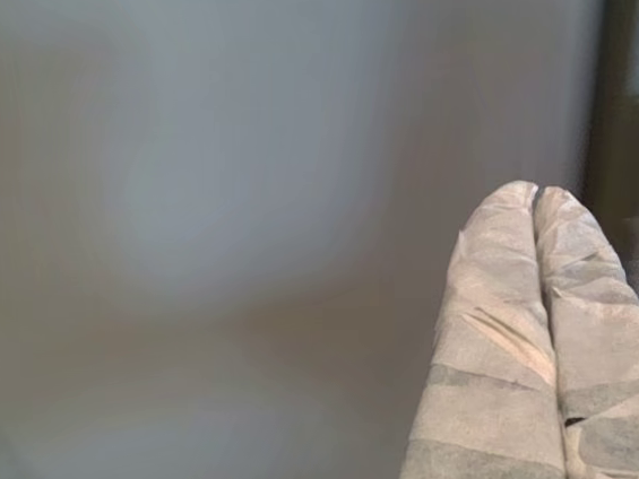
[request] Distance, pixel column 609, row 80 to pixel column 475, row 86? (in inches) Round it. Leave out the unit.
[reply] 5
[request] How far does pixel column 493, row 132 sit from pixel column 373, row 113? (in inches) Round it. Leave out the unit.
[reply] 4
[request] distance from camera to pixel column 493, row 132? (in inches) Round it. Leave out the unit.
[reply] 23
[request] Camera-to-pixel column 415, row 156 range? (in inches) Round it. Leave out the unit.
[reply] 22
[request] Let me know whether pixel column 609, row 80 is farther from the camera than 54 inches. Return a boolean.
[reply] False
